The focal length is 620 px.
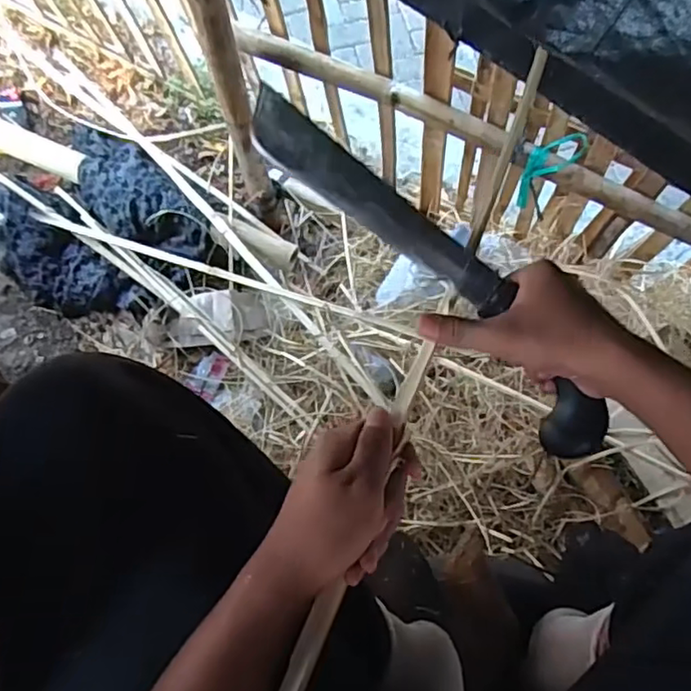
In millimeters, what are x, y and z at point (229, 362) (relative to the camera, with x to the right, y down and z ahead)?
(-234, 34, 1299)

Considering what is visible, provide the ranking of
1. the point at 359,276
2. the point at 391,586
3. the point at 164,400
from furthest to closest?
the point at 359,276, the point at 391,586, the point at 164,400

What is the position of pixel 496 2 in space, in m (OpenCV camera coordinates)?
(0.133, -0.301, 0.527)

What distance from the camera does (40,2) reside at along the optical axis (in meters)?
1.52

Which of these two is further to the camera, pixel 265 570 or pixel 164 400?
pixel 164 400

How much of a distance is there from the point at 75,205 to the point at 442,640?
118.4 centimetres

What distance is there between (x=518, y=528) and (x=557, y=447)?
2.148 feet

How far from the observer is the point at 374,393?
1.18 metres

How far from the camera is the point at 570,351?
38.5 cm

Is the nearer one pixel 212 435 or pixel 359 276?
pixel 212 435

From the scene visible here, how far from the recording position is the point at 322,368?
120.6 cm

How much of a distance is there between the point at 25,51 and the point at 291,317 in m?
0.96

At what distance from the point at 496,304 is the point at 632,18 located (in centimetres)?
24.9

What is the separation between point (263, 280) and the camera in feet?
4.13

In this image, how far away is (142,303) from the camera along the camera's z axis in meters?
1.31

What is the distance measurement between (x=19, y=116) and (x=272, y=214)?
0.63m

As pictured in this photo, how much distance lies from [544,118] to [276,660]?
2.631 feet

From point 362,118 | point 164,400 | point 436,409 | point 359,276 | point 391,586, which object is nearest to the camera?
point 164,400

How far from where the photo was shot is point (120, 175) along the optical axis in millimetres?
1289

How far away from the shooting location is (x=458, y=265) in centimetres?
47.0

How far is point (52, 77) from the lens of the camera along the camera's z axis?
1.51 meters

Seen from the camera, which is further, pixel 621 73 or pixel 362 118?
pixel 362 118

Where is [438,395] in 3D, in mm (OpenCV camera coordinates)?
(171, 91, 1116)
